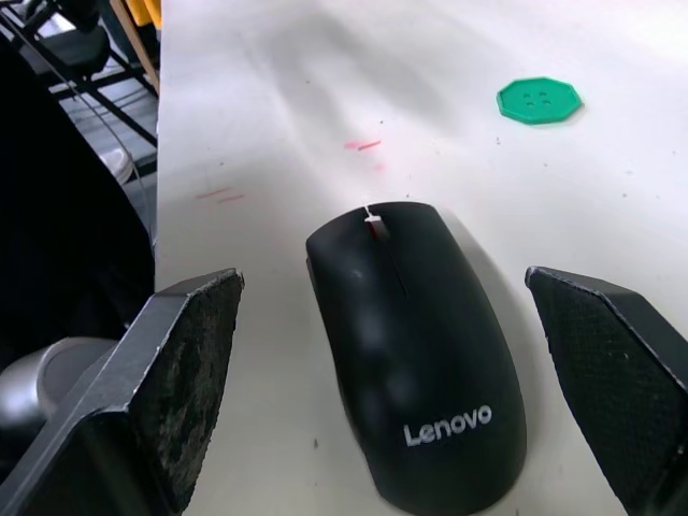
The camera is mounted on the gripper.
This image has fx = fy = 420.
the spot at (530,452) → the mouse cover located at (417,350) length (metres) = 0.049
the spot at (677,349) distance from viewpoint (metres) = 0.061
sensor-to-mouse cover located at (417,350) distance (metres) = 0.131
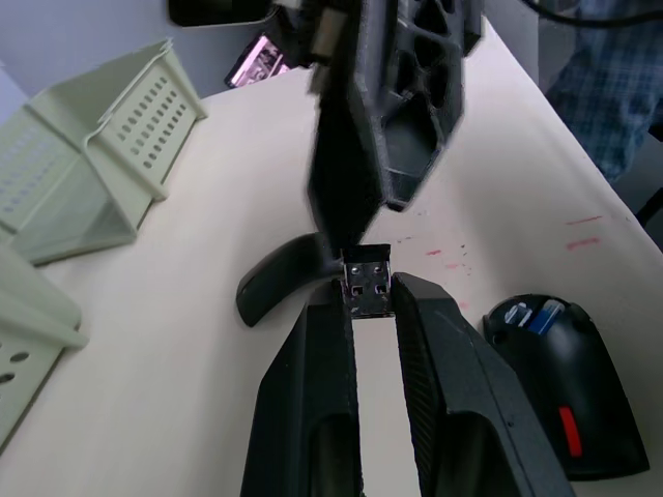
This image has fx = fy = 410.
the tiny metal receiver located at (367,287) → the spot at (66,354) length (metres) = 0.395
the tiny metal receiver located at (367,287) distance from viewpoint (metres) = 0.103
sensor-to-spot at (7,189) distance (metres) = 0.575
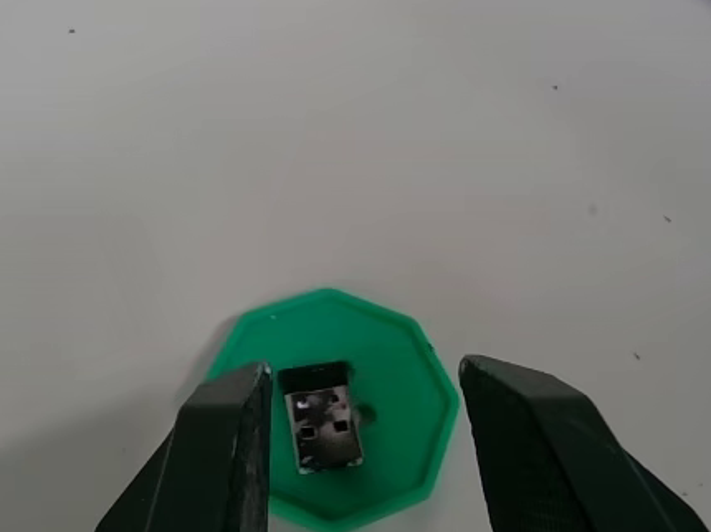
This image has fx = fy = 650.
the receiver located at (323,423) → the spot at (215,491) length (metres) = 0.057
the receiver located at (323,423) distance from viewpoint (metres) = 0.118
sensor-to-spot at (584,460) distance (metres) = 0.068
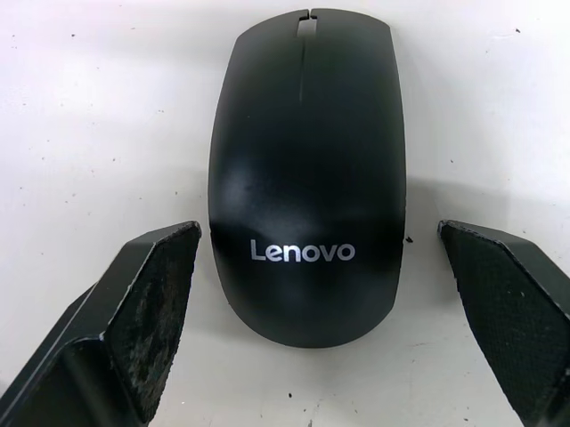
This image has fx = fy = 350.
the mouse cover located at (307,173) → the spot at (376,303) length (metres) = 0.038
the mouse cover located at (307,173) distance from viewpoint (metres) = 0.087
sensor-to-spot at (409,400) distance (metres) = 0.090
